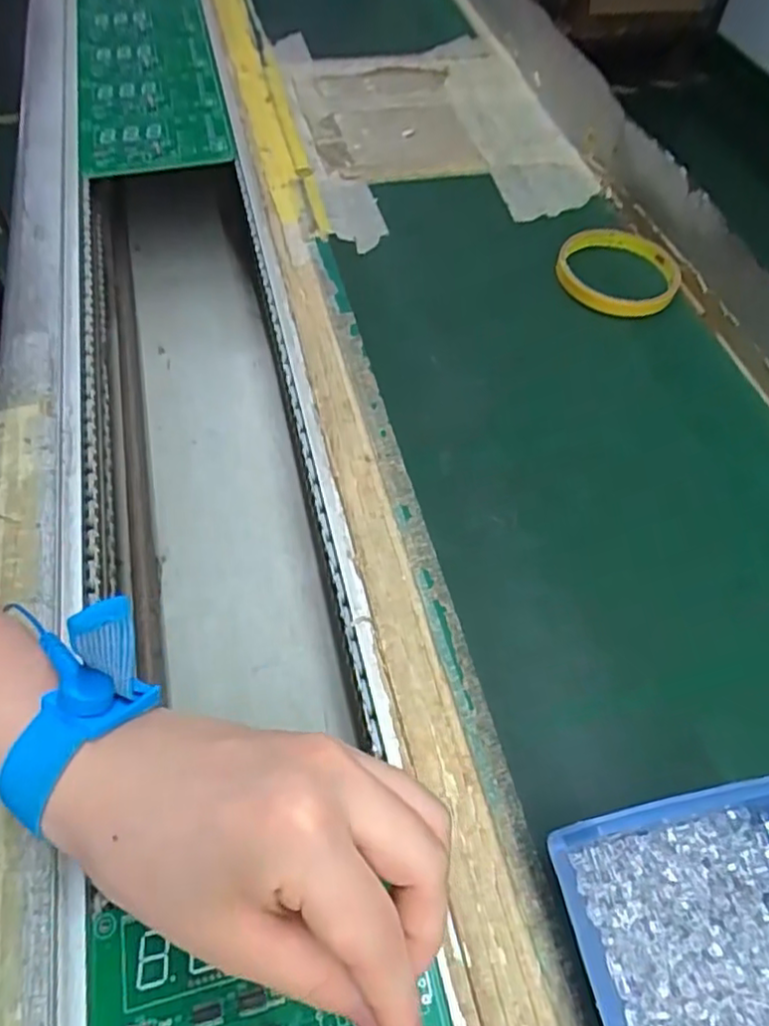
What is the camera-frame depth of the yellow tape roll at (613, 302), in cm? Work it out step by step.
Edges: (555, 273), (680, 273)
Real size across the view ≈ 8.9 cm
Size in pixels = 680 − 555 = 125 px
Focal length ≈ 650 px
Depth = focal length × real size ÷ size in pixels = 650 × 8.9 ÷ 125 = 46.3 cm
